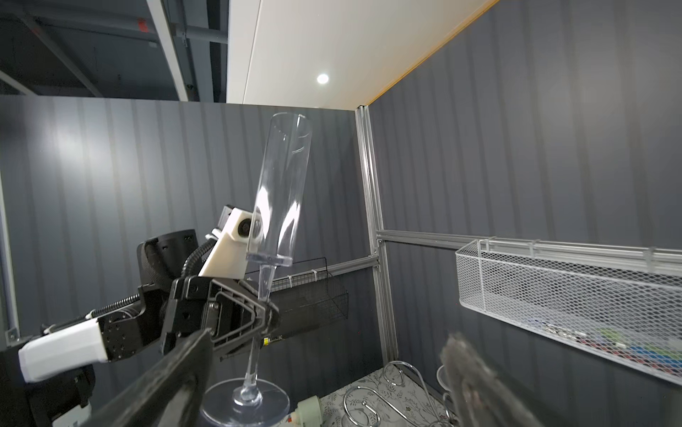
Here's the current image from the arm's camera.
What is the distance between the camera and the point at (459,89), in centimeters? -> The camera is 59.5 centimeters from the point at (459,89).
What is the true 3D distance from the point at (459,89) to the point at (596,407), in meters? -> Close to 0.655 meters.
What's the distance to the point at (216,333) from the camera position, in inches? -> 8.7 inches from the camera.
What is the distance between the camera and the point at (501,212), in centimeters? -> The depth is 53.9 centimeters.
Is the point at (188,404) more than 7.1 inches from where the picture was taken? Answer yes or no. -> No.
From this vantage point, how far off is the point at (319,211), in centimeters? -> Estimated at 87.3 centimeters.
